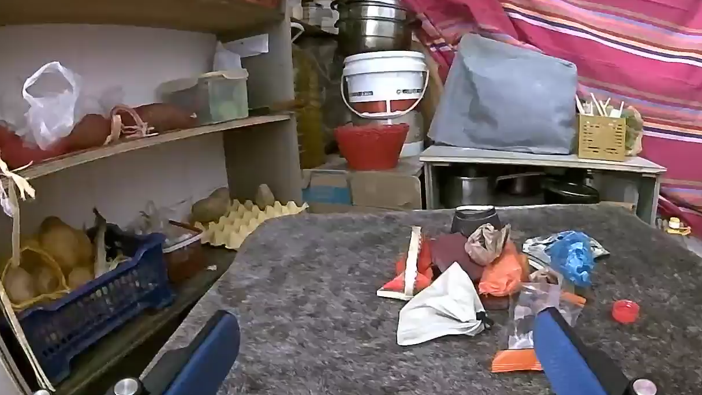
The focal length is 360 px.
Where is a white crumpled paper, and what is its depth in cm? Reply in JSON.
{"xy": [439, 308], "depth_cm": 33.9}
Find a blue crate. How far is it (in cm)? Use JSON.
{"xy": [96, 302], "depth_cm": 39.9}
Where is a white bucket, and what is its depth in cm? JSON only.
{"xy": [384, 83], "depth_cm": 114.7}
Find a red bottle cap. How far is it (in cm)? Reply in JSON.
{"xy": [625, 311], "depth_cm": 30.3}
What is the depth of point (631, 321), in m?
0.30
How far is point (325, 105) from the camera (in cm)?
128.2
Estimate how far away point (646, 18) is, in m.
0.99
